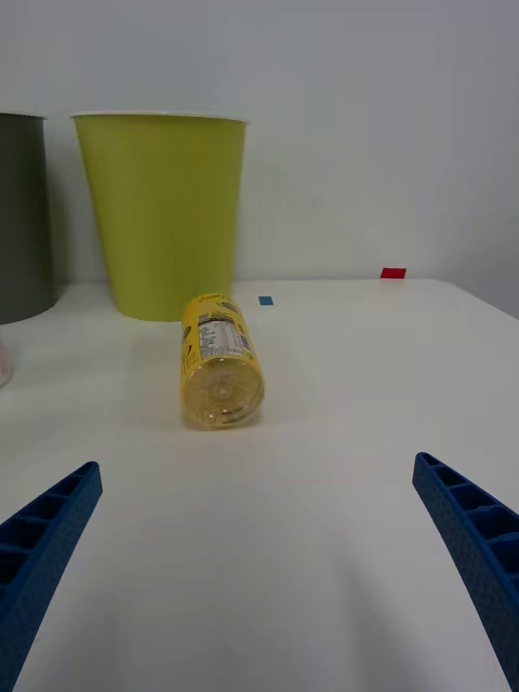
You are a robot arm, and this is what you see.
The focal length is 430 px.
Question: Check which of the spot at (247,570) and the spot at (340,20) is farther from the camera.
Answer: spot at (340,20)

Question: The spot at (283,213) is how far from the camera, in centimetres? Number only.
Answer: 66.0

Question: Tell me the distance from the viewpoint to the spot at (354,118). Give it in centimetres. Number only.
Answer: 60.9

Question: In this picture, how far from the camera is the spot at (160,441), in centimetres? Number only.
Answer: 31.9

Question: If I drew a straight line from the spot at (340,20) to the spot at (160,441), how long would it be, in centimetres? Number only.
Answer: 58.0

Question: Please report the distance between the lens and the spot at (465,293). Give it in centimetres. Number only.
Answer: 67.6

Question: For this image, determine the depth of the spot at (167,152). Give it in centimetres. Number only.
Answer: 43.0

Question: Determine the distance from the spot at (167,152) to the spot at (354,118). Give it in centimetres. Number only.
Answer: 32.1

